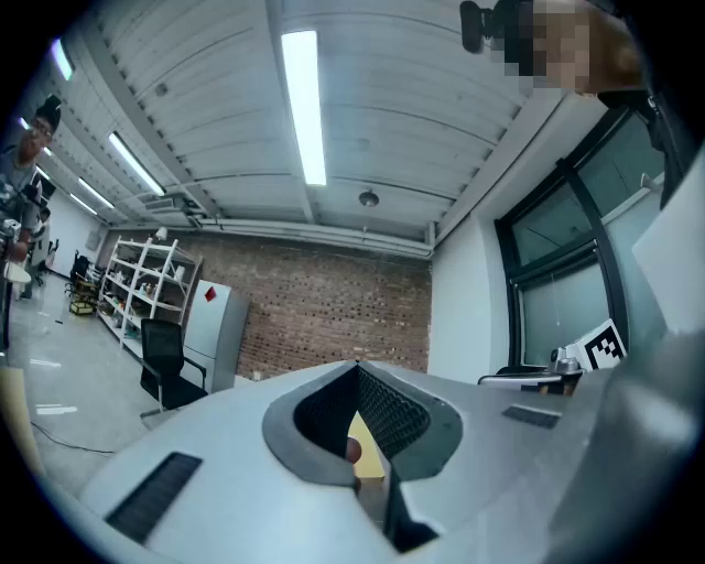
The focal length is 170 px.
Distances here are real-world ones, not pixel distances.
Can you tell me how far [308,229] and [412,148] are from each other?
59.11 inches

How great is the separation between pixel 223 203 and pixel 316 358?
9.248 ft

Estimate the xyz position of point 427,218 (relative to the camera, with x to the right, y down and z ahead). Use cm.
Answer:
(100.2, -84.1, 209.3)

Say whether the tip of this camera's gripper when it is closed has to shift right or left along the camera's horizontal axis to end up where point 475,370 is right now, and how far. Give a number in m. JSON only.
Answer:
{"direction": "right", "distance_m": 1.046}

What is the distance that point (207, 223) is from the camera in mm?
2044

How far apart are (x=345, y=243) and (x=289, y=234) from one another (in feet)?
2.696

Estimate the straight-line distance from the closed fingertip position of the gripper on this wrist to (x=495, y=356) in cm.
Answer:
156.4

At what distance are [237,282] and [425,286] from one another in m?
2.832

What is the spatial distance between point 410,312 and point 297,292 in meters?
1.590

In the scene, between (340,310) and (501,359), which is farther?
(340,310)

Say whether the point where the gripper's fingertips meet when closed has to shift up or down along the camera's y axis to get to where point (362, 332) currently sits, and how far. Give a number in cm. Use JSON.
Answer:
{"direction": "down", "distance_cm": 63.8}

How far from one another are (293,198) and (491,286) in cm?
250.0

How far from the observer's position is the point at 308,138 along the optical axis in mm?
955

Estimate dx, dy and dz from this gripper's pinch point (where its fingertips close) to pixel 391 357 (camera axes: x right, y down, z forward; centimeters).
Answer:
(47.5, 97.4, 192.7)

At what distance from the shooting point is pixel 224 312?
151.9 cm

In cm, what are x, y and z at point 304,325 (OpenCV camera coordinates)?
(-66.4, 60.6, 209.0)

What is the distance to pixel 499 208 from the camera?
1.296 meters

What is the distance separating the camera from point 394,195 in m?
1.819

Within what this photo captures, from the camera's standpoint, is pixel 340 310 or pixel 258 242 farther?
pixel 258 242

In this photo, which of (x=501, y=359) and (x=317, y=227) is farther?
(x=317, y=227)

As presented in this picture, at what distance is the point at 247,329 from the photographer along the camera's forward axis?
2001 millimetres

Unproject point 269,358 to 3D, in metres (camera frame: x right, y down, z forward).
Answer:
(-1.128, 1.042, 1.921)

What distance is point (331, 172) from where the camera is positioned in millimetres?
1610

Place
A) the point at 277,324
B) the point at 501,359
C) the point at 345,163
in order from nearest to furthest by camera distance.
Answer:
the point at 501,359 → the point at 345,163 → the point at 277,324

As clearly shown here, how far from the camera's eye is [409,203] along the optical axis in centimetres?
189.9

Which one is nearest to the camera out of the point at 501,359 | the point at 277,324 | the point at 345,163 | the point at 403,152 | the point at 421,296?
the point at 501,359

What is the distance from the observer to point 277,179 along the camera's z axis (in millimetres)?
1723
